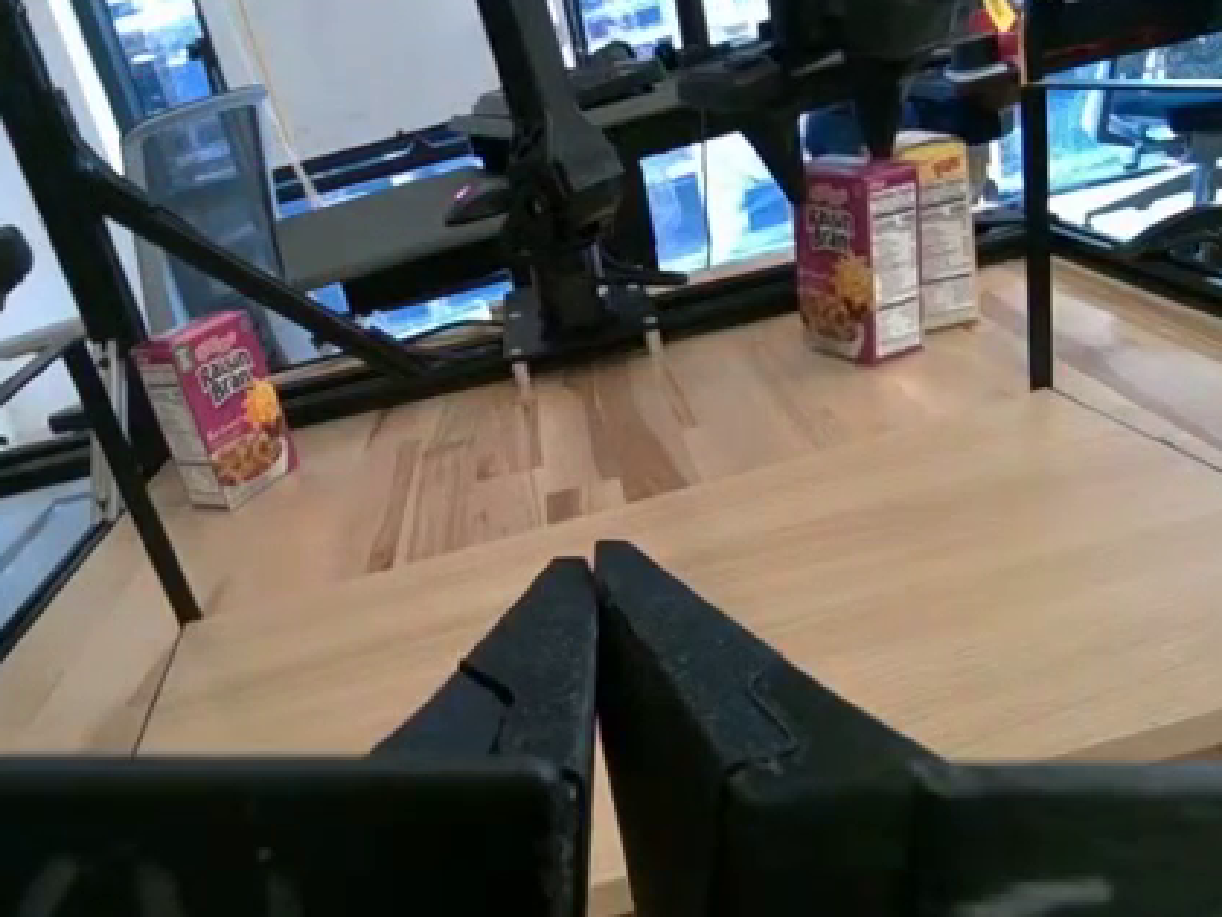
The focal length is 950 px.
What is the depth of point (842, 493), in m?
0.391
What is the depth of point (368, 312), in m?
1.079
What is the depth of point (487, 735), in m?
0.063
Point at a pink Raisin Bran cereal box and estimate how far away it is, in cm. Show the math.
Pixel: (210, 388)
Edges: (187, 327), (252, 496)
Size in pixels = √((252 − 187)² + (496 − 327)²) = 181 px
True size ≈ 12.7 cm
Distance = focal length × true size / size in pixels = 950 × 12.7 / 181 = 66.7 cm
